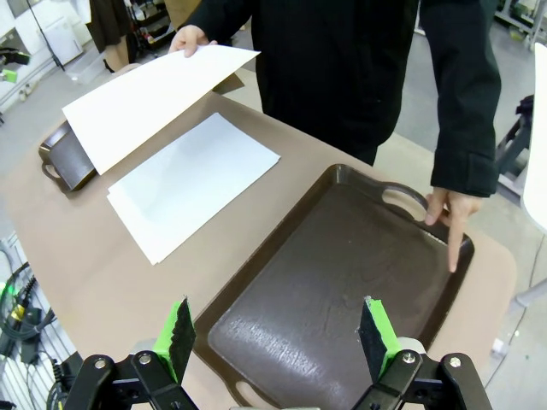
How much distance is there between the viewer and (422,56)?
86.02 inches

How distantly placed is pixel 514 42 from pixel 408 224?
412.9 cm

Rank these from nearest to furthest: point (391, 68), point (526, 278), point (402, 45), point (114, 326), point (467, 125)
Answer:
point (467, 125) → point (114, 326) → point (402, 45) → point (391, 68) → point (526, 278)

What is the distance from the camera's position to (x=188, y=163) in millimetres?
599

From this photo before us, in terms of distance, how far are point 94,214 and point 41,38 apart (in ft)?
13.027

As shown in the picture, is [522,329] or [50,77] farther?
[50,77]

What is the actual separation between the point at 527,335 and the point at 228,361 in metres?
1.565

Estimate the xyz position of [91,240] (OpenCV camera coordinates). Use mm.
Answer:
(-357, 52, 527)

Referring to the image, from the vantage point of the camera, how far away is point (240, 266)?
18.79 inches

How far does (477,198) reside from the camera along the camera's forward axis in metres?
0.361

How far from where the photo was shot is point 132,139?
14.73 inches

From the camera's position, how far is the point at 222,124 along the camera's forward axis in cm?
65.0

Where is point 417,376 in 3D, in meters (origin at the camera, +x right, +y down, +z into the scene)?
(0.047, 0.054, 0.086)

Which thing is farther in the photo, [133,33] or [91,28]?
[133,33]

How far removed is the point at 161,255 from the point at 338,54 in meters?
0.488

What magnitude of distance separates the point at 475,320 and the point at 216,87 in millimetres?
2216

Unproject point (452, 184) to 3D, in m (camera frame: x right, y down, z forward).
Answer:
(0.235, -0.039, 0.363)

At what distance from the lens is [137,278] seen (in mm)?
480

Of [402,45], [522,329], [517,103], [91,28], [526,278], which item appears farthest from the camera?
[517,103]

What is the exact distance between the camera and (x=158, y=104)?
16.43 inches

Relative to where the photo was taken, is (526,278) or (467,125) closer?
(467,125)

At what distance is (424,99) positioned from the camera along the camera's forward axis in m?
1.905

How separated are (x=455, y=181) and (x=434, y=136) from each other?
5.355ft
